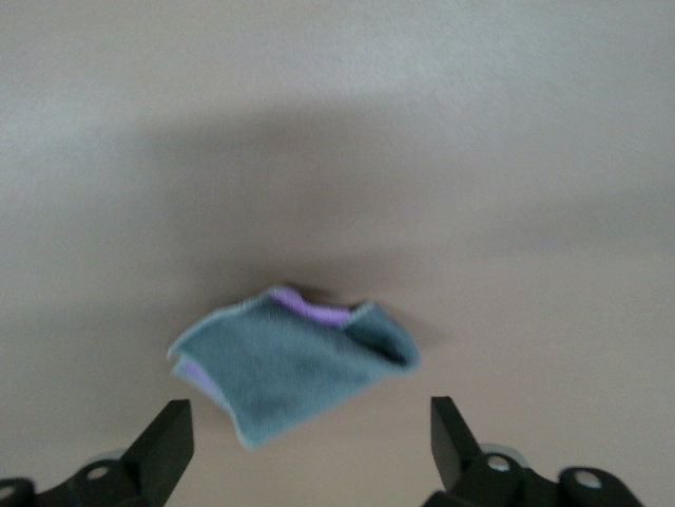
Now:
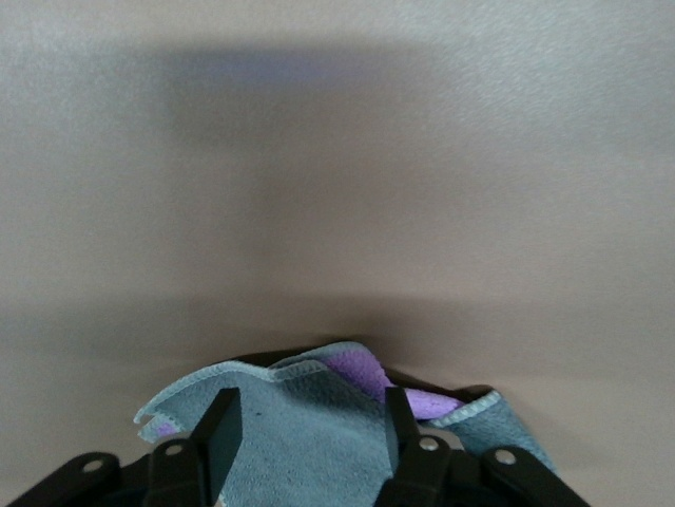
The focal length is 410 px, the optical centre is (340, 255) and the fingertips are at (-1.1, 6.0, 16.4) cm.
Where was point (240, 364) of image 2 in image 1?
[223, 310]
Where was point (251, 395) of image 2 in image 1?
[233, 329]
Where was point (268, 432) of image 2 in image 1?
[247, 354]
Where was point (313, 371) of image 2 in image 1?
[264, 303]
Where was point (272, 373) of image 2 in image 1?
[242, 308]
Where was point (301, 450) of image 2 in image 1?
[268, 361]
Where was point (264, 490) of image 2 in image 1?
[252, 393]
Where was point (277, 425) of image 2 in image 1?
[253, 344]
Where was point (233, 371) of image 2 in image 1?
[219, 316]
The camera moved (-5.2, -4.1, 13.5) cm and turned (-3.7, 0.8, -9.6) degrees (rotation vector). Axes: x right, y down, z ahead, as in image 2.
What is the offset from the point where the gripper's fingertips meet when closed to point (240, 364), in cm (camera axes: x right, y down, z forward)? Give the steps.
Match in image 1: (223, 310)
Lens distortion: small
Without the rotation = (223, 310) rotated by (3.7, -0.8, 9.6) degrees = (212, 263)
Parallax in y = 263 - 364 = -101 px
Pixels from centre = 263 - 255 = 8 px
Depth = (focal length * move down - pixels from centre * move ahead) / parallax = (410 * (-4.1) - 8 * 13.5) / (-101) = (-1681 - 108) / (-101) = -1789 / (-101) = 17.7 cm
Right of the camera = (x - centre x) * depth / focal length = (240 - 340) * 17.7 / 410 = -4.3 cm
Down from the camera = (y - centre y) * depth / focal length = (364 - 255) * 17.7 / 410 = 4.7 cm
Offset = (right, down, depth) - fingertips = (-4.3, 4.7, 17.7) - (-1.1, 6.0, 16.4) = (-3.2, -1.3, 1.3) cm
Between the fingers? maybe
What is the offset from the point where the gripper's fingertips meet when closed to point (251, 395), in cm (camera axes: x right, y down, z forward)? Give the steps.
Match in image 1: (233, 329)
Lens distortion: small
Without the rotation = (233, 329) rotated by (3.7, -0.8, 9.6) degrees = (219, 283)
Parallax in y = 283 - 395 = -112 px
Pixels from centre = 283 - 255 = 28 px
Depth = (focal length * move down - pixels from centre * move ahead) / parallax = (410 * (-4.1) - 28 * 13.5) / (-112) = (-1681 - 378) / (-112) = -2059 / (-112) = 18.4 cm
Right of the camera = (x - centre x) * depth / focal length = (251 - 340) * 18.4 / 410 = -4.0 cm
Down from the camera = (y - centre y) * depth / focal length = (395 - 255) * 18.4 / 410 = 6.3 cm
Offset = (right, down, depth) - fingertips = (-4.0, 6.3, 18.4) - (-1.1, 6.0, 16.4) = (-2.9, 0.3, 2.0) cm
Between the fingers? no
